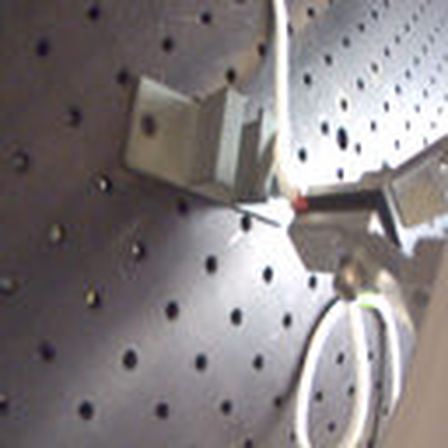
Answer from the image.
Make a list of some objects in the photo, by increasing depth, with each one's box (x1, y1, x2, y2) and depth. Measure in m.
- gray metal bracket: [126, 77, 276, 206], 0.148 m
- white cable: [357, 294, 402, 413], 0.242 m

